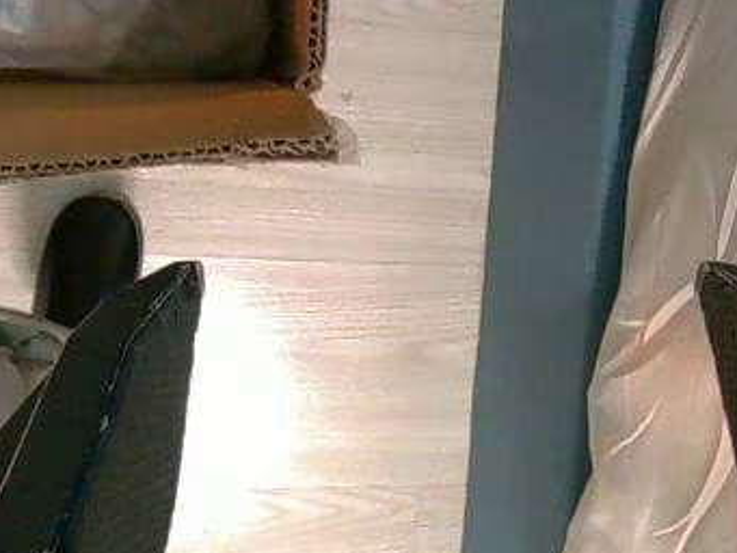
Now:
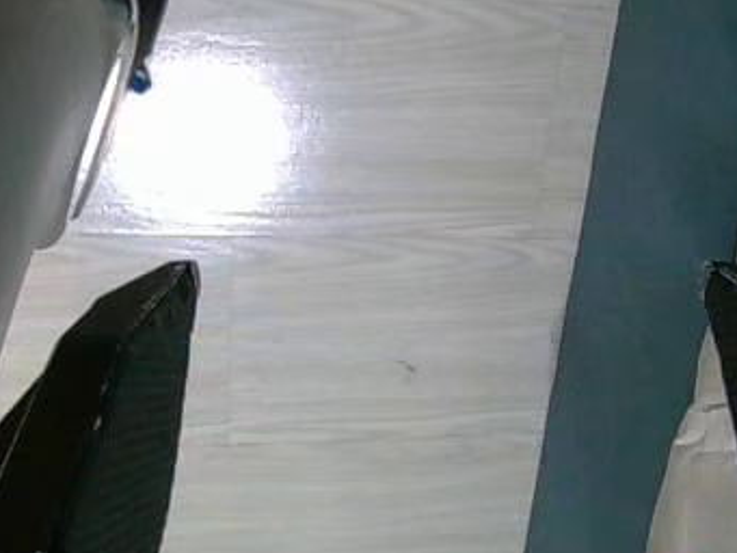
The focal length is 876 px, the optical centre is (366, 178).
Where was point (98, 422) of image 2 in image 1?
on the gripper
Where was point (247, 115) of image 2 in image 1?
out of view
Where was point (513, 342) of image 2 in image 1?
out of view
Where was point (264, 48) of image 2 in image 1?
out of view
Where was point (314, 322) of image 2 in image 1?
out of view
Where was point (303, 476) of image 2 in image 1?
out of view
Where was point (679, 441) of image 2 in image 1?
out of view
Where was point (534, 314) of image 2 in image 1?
out of view
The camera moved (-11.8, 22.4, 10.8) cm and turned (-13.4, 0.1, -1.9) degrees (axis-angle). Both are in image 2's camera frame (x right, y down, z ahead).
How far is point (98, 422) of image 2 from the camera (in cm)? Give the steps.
Match in image 1: it moves with the camera, so can't triangulate
Depth ≈ 7.6 cm
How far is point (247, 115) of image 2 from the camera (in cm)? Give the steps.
Match in image 1: out of view, so can't triangulate
Depth ≈ 62.2 cm
